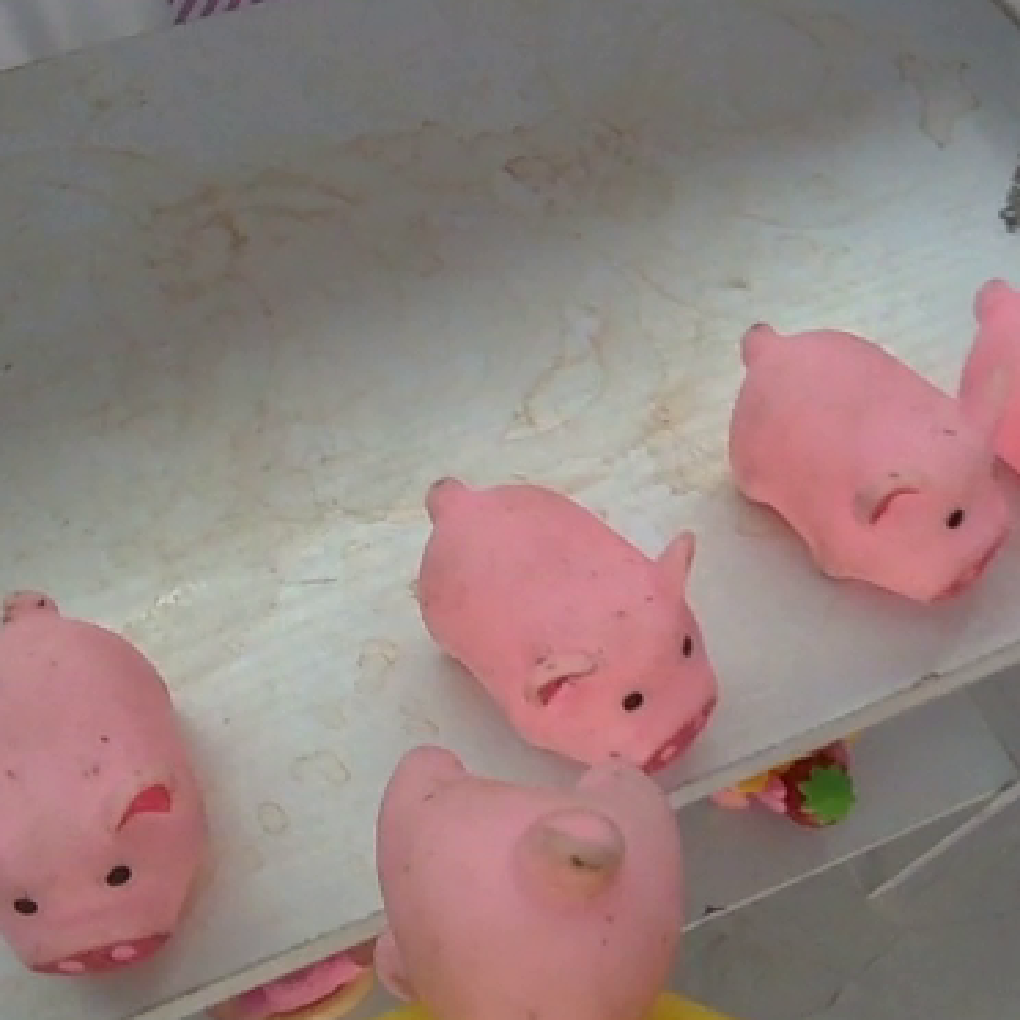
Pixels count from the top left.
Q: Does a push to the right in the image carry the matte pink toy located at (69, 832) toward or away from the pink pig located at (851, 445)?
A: Toward
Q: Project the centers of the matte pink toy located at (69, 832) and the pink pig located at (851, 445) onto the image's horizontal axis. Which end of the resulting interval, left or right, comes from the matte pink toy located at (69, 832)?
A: Left
